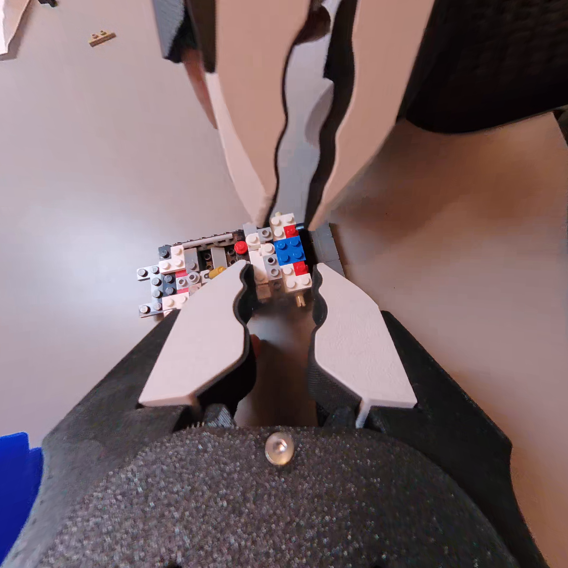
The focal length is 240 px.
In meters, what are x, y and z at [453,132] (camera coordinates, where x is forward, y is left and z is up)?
(0.183, -0.130, 0.116)

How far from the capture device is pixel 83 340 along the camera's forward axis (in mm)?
150

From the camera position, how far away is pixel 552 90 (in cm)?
17.5

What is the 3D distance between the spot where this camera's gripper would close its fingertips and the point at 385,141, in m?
0.135

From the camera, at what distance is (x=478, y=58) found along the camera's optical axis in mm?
177

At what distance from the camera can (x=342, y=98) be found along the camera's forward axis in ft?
0.305

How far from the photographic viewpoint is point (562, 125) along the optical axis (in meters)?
0.191

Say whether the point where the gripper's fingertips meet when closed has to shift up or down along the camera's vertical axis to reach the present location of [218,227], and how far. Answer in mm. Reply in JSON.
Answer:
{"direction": "up", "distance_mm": 30}

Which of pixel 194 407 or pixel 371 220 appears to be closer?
pixel 194 407

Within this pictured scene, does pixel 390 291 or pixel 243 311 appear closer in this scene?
pixel 243 311

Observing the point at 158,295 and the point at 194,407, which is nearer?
the point at 194,407

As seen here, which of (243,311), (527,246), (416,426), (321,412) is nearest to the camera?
(416,426)

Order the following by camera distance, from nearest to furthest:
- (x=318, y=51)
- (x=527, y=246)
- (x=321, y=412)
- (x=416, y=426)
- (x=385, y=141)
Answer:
(x=416, y=426) < (x=321, y=412) < (x=527, y=246) < (x=385, y=141) < (x=318, y=51)

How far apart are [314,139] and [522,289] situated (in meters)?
0.176

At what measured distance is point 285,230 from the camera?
14.5cm

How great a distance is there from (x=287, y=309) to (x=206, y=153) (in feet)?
0.461

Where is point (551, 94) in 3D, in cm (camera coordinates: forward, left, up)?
(17.7, -19.8, 14.0)

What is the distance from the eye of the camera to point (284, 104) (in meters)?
0.083

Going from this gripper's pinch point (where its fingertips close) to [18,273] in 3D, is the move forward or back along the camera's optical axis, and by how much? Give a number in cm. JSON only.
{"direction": "forward", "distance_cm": 2.1}

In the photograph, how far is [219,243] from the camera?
15.3 cm

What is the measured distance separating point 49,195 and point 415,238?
0.271m

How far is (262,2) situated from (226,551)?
0.125 meters

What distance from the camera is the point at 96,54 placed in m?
0.224

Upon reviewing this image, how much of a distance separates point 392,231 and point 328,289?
0.293 ft

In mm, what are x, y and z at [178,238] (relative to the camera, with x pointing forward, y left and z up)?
(168, 75, 32)

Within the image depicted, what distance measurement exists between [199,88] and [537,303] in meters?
0.217

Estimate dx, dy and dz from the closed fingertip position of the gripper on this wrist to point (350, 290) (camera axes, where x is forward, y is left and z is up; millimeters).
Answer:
(-39, -30, -12)
